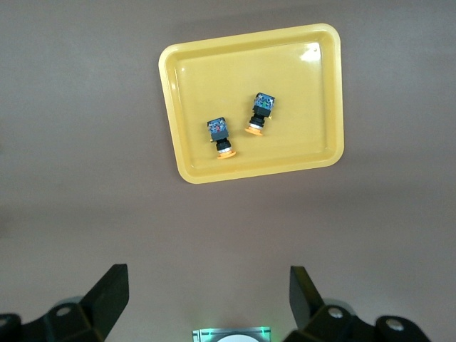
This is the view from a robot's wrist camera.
Q: What distance lies between the yellow tray at <212, 78> and the tips of the gripper?
[A] 76cm
[B] 44cm
A: [B]
